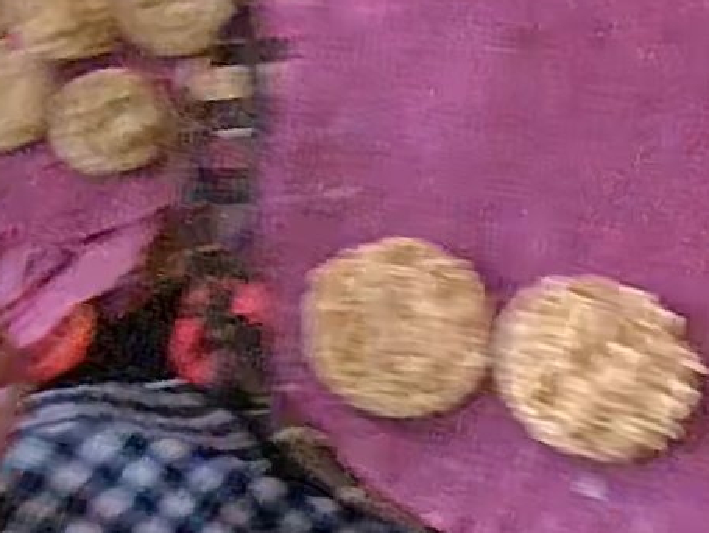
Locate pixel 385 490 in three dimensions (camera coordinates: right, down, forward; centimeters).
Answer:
(1.3, 9.1, 37.2)

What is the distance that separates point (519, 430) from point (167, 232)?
1.155 feet

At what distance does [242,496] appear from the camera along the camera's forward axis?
1.420 feet

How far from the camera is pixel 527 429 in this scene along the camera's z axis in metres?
0.38

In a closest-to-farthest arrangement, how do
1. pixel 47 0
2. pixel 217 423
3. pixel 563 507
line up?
pixel 563 507 → pixel 217 423 → pixel 47 0

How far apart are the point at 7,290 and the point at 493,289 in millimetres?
363

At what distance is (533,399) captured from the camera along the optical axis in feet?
1.24

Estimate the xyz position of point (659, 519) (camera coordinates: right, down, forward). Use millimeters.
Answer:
(122, 101, 364)

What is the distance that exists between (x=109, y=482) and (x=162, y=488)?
24 millimetres

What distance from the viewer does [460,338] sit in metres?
0.39

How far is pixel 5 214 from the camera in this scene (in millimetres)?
626

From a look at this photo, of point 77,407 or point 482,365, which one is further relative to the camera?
point 77,407

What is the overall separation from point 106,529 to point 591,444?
20.7cm

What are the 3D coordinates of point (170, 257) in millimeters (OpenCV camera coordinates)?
(-129, -6, 638)

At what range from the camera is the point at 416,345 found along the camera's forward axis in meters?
0.39

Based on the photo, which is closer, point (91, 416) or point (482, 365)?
point (482, 365)

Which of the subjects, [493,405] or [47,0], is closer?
[493,405]

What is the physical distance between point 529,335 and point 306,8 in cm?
19.6

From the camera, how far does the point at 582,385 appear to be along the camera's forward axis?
0.38m

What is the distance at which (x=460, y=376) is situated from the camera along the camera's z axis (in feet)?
1.25

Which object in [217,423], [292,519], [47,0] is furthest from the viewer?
[47,0]

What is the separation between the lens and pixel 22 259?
0.62 m

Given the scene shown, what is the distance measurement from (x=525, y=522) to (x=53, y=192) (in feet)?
1.39
